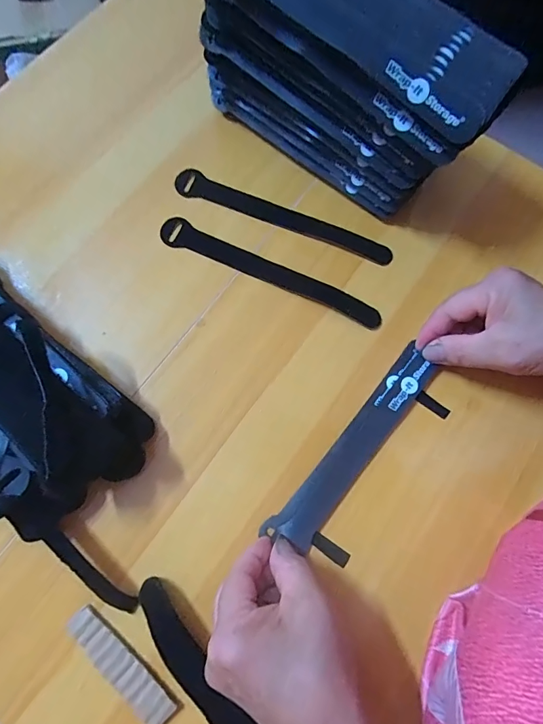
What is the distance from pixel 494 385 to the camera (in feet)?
1.05

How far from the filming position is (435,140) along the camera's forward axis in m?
0.26

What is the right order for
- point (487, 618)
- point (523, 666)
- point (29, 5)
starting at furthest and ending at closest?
point (29, 5) > point (487, 618) > point (523, 666)

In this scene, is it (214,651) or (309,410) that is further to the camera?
(309,410)

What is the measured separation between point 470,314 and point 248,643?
9.76 inches

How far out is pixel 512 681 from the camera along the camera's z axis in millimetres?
174

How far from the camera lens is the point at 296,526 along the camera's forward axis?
11.25 inches

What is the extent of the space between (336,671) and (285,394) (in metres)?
0.17

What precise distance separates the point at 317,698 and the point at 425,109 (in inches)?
13.28

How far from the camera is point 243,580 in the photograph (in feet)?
0.80

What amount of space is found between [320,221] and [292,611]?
0.29 metres

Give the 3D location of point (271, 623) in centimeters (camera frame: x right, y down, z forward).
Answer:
(0.0, 14.2, 21.9)

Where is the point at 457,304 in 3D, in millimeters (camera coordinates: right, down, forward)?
(132, -41, 286)

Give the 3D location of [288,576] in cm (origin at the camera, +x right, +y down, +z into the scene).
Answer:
(1.0, 13.1, 24.6)

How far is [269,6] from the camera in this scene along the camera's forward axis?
0.831 feet

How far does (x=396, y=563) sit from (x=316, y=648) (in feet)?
0.32

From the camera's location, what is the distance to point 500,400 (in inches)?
12.45

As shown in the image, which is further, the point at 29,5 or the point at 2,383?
the point at 29,5

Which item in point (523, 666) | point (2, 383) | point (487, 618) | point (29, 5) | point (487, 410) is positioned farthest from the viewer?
point (29, 5)

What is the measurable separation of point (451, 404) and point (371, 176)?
0.622 ft

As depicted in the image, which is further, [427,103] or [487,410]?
[487,410]

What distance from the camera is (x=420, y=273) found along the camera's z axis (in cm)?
34.2

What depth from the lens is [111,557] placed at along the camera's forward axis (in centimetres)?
28.1
